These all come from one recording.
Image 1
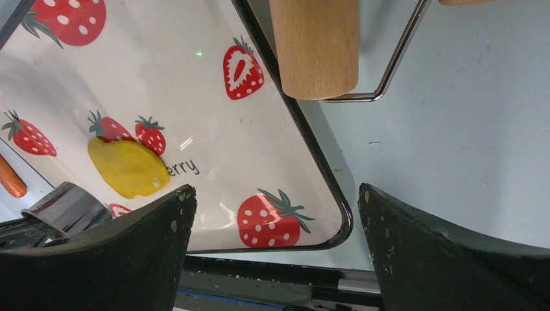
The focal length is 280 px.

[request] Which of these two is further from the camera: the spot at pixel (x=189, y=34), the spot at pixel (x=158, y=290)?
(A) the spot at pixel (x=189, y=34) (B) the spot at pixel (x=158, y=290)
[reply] (A)
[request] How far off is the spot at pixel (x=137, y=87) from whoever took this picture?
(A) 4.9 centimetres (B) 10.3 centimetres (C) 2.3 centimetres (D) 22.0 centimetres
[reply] (D)
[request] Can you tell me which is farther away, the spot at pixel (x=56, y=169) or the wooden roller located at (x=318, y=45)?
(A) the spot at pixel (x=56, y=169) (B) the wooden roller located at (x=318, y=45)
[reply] (A)
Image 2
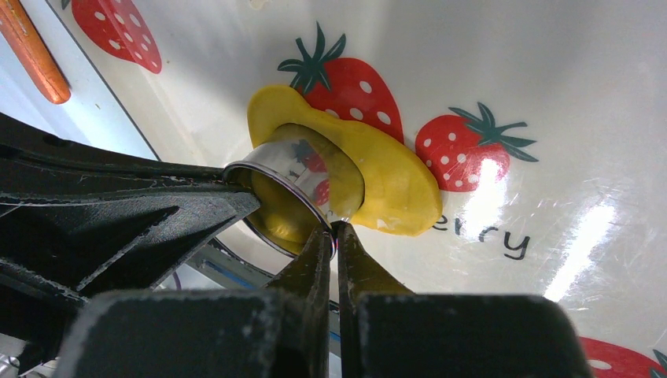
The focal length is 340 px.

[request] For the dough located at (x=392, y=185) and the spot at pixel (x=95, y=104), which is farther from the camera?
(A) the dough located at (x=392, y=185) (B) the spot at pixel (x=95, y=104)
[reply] (B)
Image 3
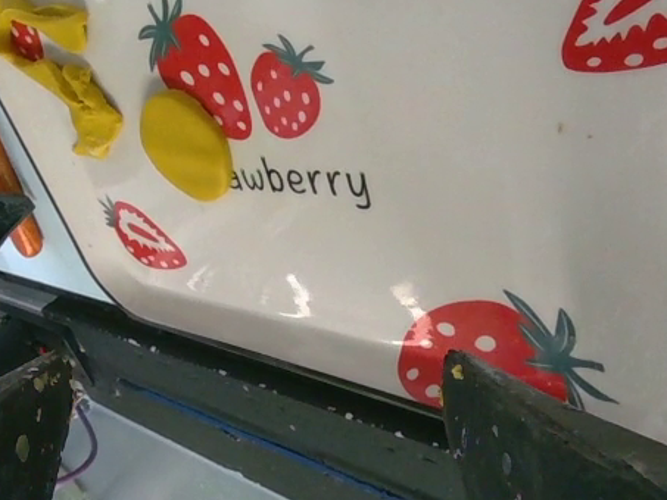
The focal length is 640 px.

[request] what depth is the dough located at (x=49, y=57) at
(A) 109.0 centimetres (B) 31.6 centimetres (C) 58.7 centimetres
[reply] (B)
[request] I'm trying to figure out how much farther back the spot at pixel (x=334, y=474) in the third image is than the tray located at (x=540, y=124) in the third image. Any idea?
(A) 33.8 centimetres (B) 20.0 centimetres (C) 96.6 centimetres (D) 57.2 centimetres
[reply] (B)
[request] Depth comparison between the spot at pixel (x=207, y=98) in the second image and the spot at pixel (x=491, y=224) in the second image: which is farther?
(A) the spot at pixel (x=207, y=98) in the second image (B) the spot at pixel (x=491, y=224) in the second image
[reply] (A)
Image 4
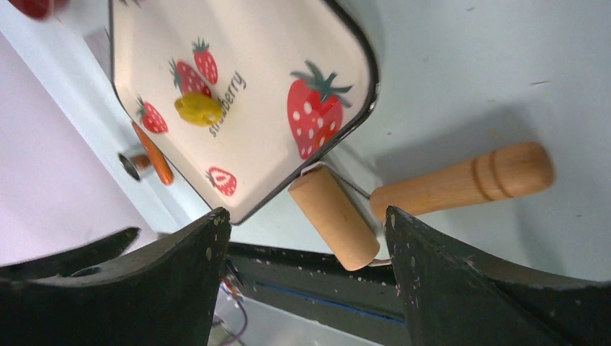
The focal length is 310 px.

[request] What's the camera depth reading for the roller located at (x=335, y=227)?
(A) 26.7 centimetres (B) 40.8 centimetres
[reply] (A)
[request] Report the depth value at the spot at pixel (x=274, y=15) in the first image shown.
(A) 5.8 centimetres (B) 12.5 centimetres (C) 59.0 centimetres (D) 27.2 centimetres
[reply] (B)
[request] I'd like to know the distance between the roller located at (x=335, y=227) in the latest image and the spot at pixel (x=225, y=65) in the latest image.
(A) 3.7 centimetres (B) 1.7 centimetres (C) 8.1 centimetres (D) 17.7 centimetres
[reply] (D)
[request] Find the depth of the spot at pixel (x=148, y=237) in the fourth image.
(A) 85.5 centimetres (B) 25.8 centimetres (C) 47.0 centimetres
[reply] (A)
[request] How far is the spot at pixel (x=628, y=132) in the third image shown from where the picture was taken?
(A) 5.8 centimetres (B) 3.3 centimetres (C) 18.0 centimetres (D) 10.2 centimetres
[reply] (C)
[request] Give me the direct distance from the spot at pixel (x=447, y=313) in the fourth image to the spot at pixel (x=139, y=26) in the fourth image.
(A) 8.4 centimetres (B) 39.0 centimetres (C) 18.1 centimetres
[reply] (B)
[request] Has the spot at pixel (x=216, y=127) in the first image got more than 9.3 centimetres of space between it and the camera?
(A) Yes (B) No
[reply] (A)
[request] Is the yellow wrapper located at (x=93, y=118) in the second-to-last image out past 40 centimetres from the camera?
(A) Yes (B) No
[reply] (B)
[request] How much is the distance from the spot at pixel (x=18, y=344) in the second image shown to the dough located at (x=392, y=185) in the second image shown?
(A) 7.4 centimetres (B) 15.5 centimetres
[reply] (B)
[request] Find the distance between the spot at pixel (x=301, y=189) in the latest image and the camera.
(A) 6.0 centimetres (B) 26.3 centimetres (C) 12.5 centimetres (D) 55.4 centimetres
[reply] (B)
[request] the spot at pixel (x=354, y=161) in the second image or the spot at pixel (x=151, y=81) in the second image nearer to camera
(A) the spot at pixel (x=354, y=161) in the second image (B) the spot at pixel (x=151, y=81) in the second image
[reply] (A)
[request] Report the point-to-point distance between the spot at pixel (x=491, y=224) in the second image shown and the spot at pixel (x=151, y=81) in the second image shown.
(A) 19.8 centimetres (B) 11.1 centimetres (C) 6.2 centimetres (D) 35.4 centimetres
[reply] (A)
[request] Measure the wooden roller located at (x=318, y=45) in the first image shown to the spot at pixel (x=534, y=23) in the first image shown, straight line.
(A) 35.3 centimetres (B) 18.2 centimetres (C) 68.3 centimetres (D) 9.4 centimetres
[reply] (D)
